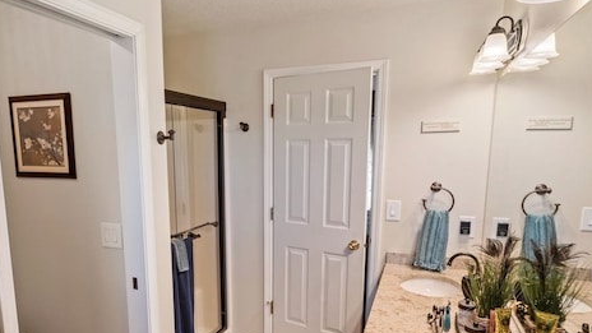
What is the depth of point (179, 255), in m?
2.58
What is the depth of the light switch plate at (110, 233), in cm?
206.1
